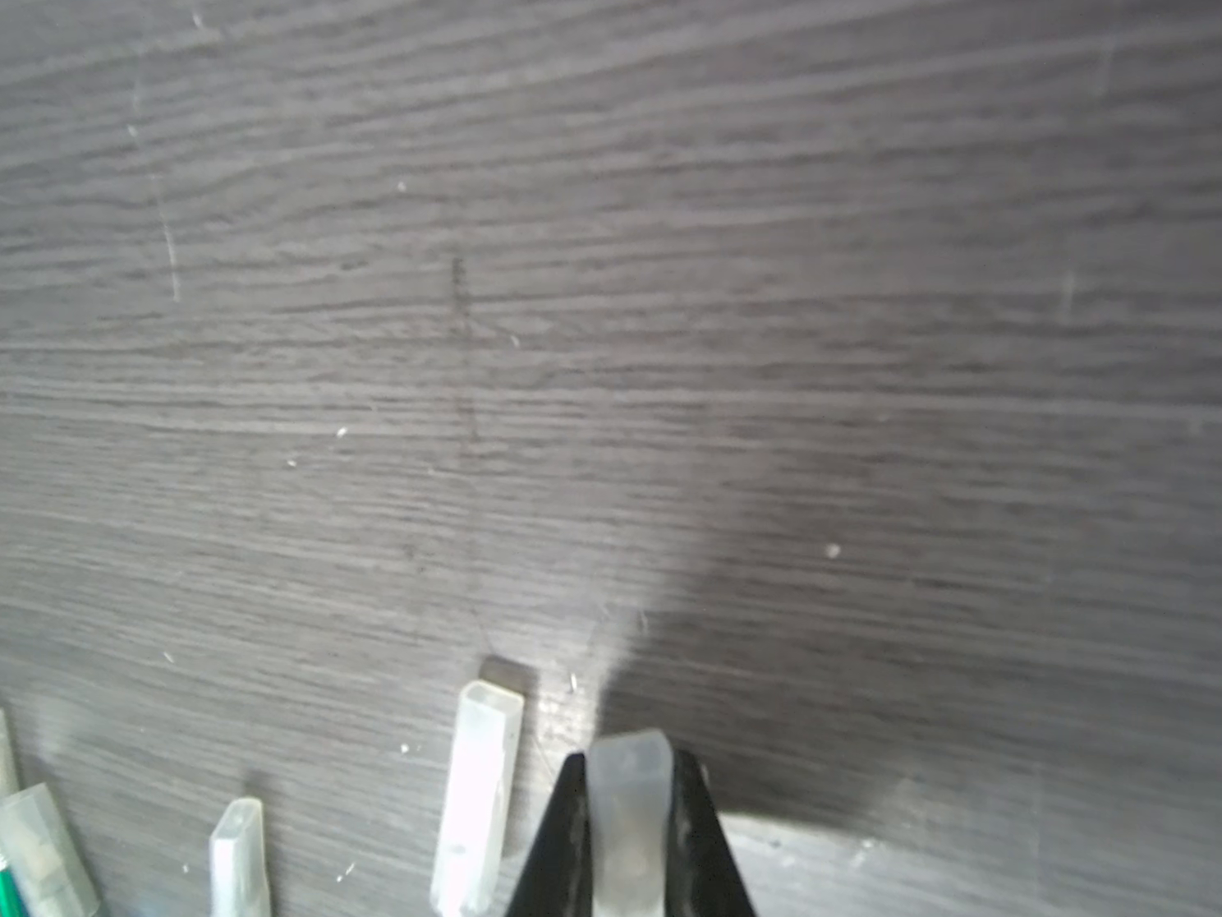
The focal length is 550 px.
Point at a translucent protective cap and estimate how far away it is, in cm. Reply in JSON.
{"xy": [485, 744], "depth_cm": 10.4}
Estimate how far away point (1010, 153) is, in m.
0.066
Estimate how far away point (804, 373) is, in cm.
7.8
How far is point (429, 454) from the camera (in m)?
0.099
